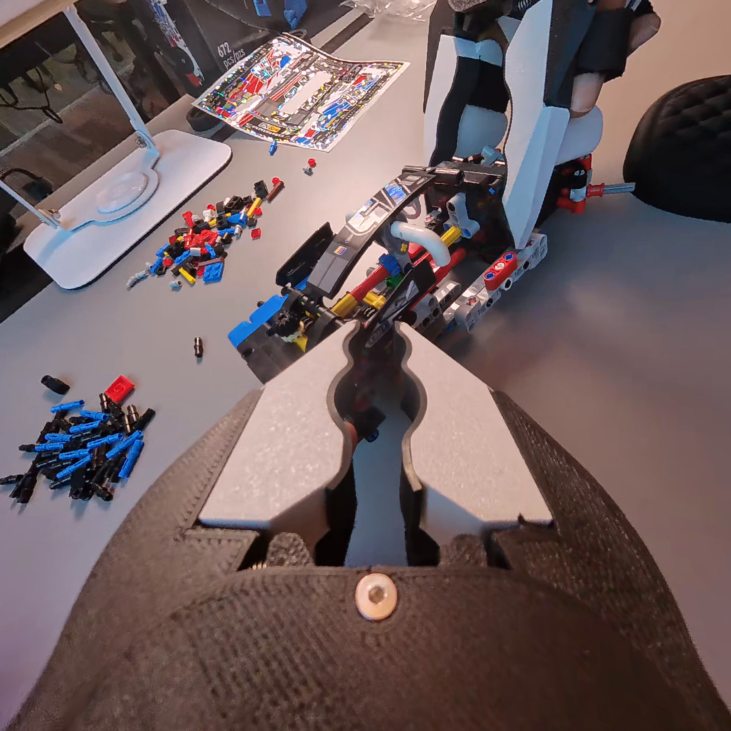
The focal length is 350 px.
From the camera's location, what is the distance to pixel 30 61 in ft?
3.813

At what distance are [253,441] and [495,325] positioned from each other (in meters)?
0.174

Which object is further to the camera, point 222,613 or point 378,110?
point 378,110

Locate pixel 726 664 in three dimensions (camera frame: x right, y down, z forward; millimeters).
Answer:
(133, 109, 124)

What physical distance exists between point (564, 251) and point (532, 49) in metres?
0.113

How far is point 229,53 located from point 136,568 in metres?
0.592

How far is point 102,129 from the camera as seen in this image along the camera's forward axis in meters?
2.386

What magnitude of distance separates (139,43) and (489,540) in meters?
2.317

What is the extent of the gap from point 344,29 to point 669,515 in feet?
2.096

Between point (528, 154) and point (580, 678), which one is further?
point (528, 154)

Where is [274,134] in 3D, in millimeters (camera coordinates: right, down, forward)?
(-99, -257, 387)

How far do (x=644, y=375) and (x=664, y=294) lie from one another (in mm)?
55

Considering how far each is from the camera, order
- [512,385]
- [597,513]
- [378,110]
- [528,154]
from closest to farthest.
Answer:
[597,513] < [528,154] < [512,385] < [378,110]

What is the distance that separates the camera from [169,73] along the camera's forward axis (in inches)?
65.82

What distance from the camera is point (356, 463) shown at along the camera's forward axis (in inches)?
7.74

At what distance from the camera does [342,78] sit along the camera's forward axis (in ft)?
1.336

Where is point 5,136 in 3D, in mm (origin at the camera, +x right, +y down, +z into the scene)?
(-2725, -1752, 2746)

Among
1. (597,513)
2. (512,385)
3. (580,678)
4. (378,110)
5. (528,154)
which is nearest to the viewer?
(580,678)

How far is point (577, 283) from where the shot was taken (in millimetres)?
209

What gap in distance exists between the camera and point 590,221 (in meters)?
0.227

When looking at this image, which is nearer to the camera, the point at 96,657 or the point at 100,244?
the point at 96,657

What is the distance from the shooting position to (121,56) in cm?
270.8

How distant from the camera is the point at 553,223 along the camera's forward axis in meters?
0.234
